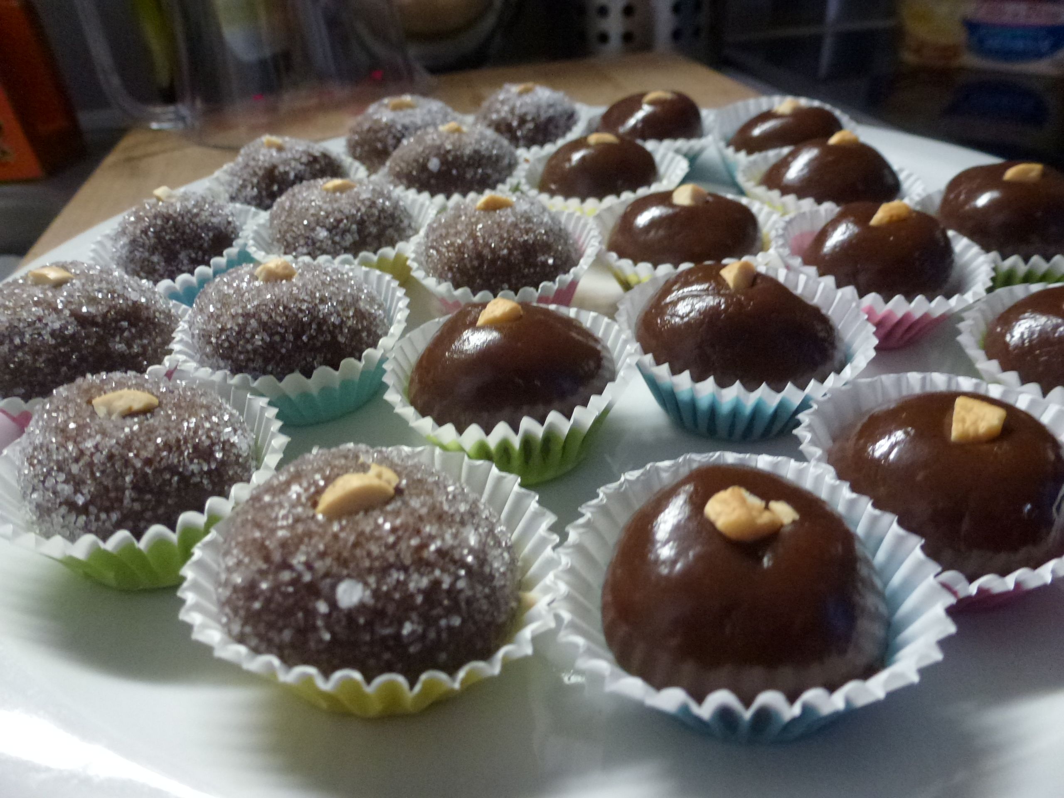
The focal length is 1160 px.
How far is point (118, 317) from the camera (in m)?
0.17
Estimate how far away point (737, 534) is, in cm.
12.1
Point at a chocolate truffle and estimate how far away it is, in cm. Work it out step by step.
Location: (368, 567)
Edges: (221, 555), (517, 582)
Apparent span = √((517 − 221)² + (582 − 555)²) = 297 px
Actual span ≈ 3.2 cm
Depth = focal length × actual span / apparent span = 1160 × 3.2 / 297 = 12.5 cm
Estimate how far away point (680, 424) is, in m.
0.18
